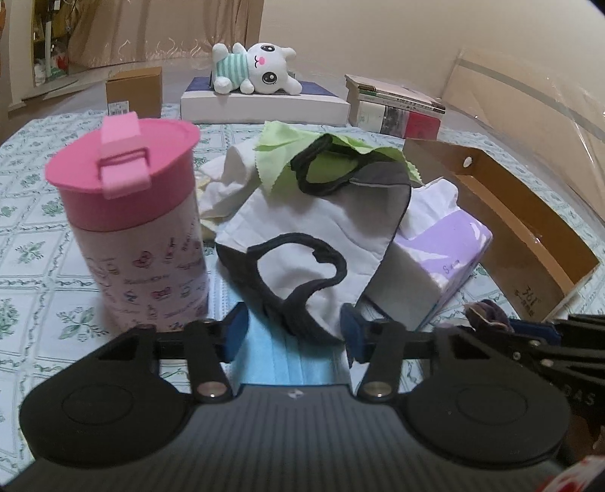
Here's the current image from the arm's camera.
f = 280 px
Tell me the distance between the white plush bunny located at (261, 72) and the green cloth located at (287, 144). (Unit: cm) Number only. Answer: 37.0
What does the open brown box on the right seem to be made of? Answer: Cardboard
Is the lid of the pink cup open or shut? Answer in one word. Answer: Shut
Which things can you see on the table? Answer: Pink-lidded cup, plush toy, boxes, tissue pack, cloths, face mask
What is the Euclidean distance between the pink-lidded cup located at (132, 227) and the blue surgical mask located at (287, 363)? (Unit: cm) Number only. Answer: 12.6
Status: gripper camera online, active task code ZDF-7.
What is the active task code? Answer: The active task code is ZDF-7.
